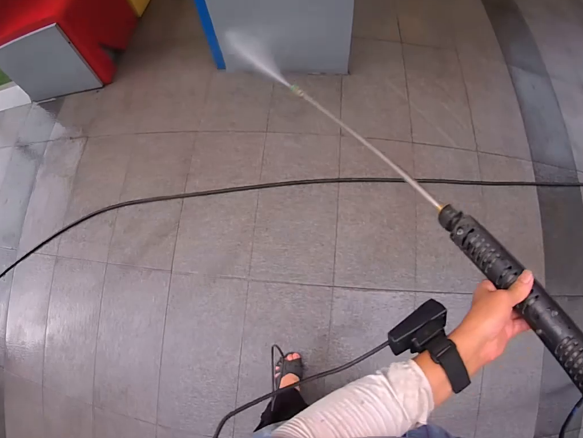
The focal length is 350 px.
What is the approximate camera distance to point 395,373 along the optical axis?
303 mm

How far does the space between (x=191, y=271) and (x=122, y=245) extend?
0.347 metres

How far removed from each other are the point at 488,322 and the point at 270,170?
45.38 inches

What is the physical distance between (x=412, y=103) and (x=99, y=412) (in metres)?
1.911

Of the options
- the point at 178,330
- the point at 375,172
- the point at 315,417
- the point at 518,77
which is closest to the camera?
the point at 315,417

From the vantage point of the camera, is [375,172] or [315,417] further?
[375,172]

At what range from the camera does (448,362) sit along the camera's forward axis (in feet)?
0.982

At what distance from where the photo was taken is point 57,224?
1.408 meters

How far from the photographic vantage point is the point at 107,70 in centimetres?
157.7

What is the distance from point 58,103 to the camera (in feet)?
5.431

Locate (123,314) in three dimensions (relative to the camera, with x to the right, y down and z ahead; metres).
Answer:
(-0.675, 0.377, 1.258)

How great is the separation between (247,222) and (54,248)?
959 millimetres

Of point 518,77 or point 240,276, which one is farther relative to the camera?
point 518,77

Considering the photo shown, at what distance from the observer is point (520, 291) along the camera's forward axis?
1.066 feet

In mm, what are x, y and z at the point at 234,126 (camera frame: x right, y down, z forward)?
(-237, -392, 1434)

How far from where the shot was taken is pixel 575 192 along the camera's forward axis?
1341mm

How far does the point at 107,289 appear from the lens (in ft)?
4.245

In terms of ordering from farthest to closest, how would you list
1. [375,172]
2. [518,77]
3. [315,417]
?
[518,77] > [375,172] > [315,417]

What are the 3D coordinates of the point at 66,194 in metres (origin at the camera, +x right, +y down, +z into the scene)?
(-1.086, -0.132, 1.446)

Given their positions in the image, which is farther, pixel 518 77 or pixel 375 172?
pixel 518 77

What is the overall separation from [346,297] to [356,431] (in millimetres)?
962

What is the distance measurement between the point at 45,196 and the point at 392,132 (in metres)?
1.714

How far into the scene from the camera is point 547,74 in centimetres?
155.4
